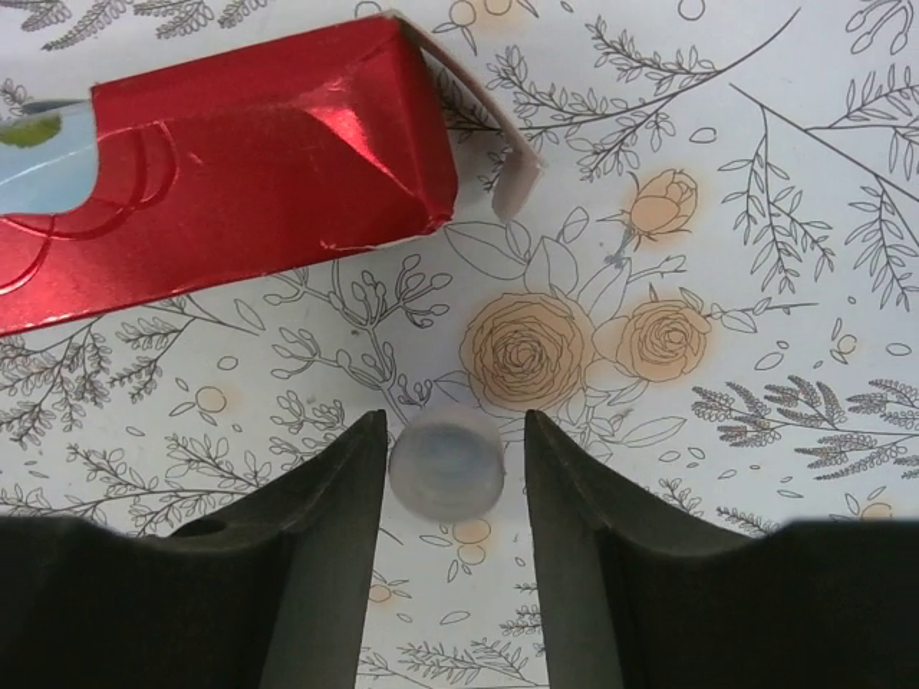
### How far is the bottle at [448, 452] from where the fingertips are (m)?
approximately 0.020 m

